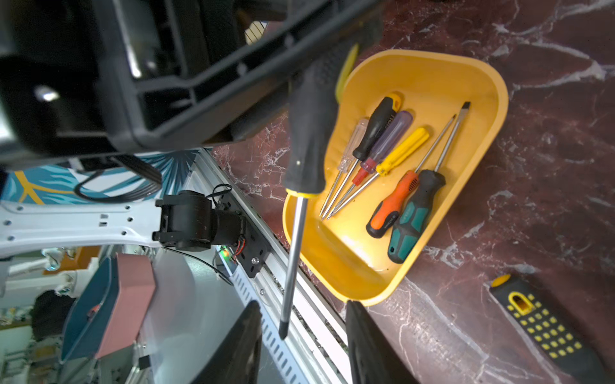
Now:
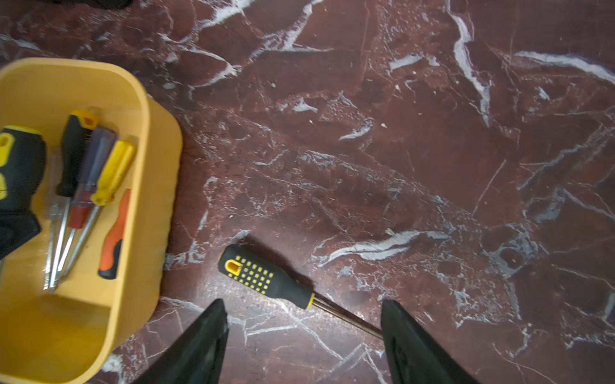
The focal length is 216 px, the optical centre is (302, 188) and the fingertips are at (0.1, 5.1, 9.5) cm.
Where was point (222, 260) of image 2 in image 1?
[506, 287]
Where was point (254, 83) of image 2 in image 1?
out of view
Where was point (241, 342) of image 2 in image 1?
[473, 372]
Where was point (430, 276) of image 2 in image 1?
out of view
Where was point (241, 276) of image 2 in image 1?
[527, 318]
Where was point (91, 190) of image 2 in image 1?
[376, 160]
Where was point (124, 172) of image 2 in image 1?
[410, 154]
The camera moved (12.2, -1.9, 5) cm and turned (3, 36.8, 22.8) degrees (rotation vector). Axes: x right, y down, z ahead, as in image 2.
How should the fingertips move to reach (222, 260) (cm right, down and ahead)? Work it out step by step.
Match in image 1: (506, 287)
Lens distortion: small
Corrected for the turn = (506, 287) rotated by (-3, -36.8, -22.8) degrees = (347, 229)
Disparity in x = 347 - 222 = 125 px
Pixels from centre = 347 - 302 = 45 px
Depth = (focal length · move right - pixels from centre · move ahead) / disparity = (216 · 12.2 - 45 · 5) / 125 = (2635.2 - 225) / 125 = 2410.2 / 125 = 19.3 cm
Right of the camera ≈ -7.2 cm
Down from the camera ≈ 6.0 cm
From the fingertips = (right, down, depth) - fingertips = (-7.2, 6.0, 19.3) - (0.1, 5.1, 9.5) = (-7.3, 0.9, 9.8) cm
Would closing now pinch that exact spot? no
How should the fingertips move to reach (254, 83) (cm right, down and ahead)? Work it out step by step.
Match in image 1: out of view, so can't triangulate
Depth by eye ≈ 23.8 cm
Right of the camera ≈ -5.3 cm
Down from the camera ≈ -10.9 cm
From the fingertips = (right, down, depth) - fingertips = (-5.3, -10.9, 23.8) - (0.1, 5.1, 9.5) = (-5.4, -16.0, 14.3) cm
Would closing now pinch that exact spot? no
